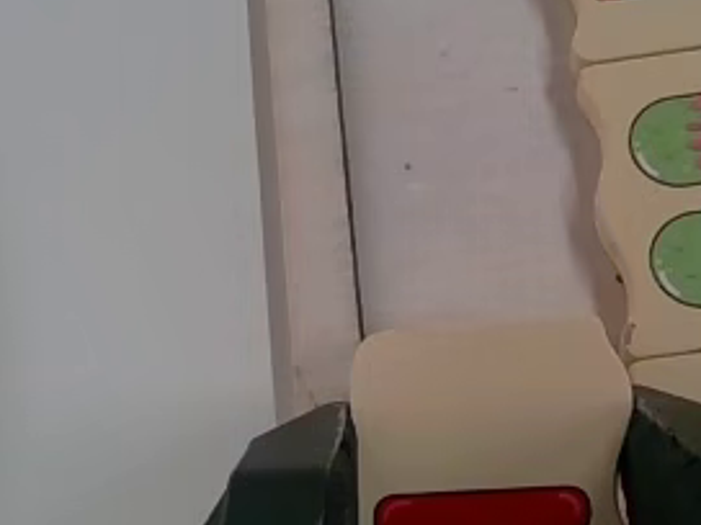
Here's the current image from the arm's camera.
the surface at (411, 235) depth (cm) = 11.8
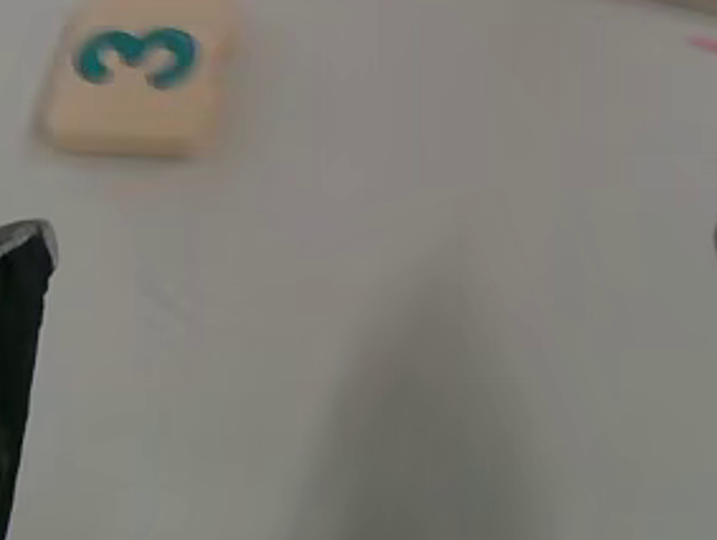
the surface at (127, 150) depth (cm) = 15.7
